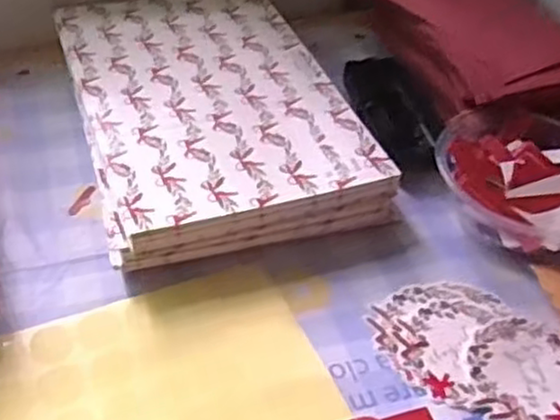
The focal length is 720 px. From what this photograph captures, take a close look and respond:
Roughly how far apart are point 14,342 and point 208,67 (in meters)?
0.245

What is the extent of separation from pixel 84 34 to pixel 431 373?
35.3 centimetres

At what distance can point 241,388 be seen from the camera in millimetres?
397

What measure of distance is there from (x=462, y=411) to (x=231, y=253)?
0.157 meters

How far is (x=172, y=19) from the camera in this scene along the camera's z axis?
0.568 metres

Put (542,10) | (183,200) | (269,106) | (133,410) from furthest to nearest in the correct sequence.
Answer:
1. (542,10)
2. (269,106)
3. (183,200)
4. (133,410)

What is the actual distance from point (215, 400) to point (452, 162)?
21.4cm

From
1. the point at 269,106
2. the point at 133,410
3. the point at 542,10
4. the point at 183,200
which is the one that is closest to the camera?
the point at 133,410

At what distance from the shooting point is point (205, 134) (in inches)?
18.56

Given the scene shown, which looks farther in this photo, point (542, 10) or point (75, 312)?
point (542, 10)

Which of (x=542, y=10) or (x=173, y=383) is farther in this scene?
(x=542, y=10)

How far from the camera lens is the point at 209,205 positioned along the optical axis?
1.395ft

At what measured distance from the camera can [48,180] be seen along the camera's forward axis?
0.481m

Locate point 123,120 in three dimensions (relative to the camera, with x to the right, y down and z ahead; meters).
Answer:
(-0.105, -0.060, 0.471)

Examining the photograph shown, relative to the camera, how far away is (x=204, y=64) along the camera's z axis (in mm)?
528

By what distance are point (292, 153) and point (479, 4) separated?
229mm

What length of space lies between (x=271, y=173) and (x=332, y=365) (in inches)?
4.85

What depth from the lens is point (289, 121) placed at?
19.20 inches

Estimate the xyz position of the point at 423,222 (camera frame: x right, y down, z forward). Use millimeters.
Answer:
(93, 8, 483)

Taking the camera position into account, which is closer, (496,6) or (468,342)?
(468,342)

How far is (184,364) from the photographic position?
40.1 cm

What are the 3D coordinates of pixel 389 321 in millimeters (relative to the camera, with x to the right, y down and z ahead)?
(63, 65, 428)

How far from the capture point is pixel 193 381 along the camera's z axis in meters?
0.396
